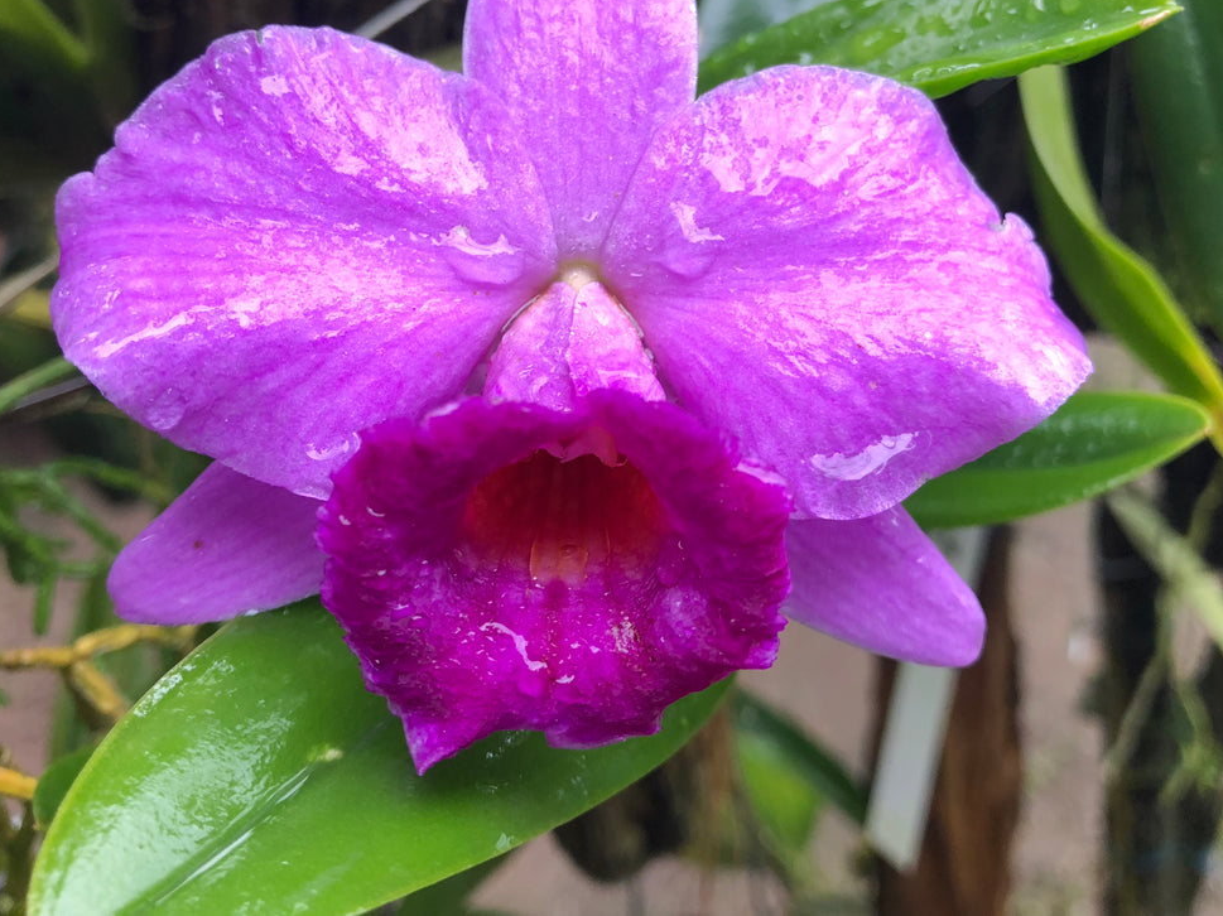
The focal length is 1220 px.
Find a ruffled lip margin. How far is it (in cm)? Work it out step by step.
Pixel: (537, 596)
Edge pixels: (323, 586), (781, 554)
Size in pixels = √((781 - 323)² + (586 - 554)²) = 459 px
Real size ≈ 4.3 cm
Distance from the camera = focal length · real size / size in pixels = 1220 · 4.3 / 459 = 11.4 cm
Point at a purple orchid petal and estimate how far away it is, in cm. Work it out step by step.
Pixel: (294, 250)
Edge pixels: (67, 350), (516, 150)
Size in pixels = √((516 - 67)² + (350 - 150)²) = 492 px
Real size ≈ 4.6 cm
Distance from the camera = focal length · real size / size in pixels = 1220 · 4.6 / 492 = 11.4 cm
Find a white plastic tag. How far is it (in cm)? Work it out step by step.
Pixel: (916, 729)
Edge pixels: (886, 857), (964, 530)
Size in pixels = √((964 - 886)² + (857 - 530)²) = 336 px
Real size ≈ 6.6 cm
Distance from the camera = focal length · real size / size in pixels = 1220 · 6.6 / 336 = 24.0 cm
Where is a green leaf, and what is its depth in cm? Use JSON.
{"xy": [967, 20], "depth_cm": 13.2}
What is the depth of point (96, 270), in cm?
11.0
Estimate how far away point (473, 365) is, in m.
0.126
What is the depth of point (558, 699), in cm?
11.4
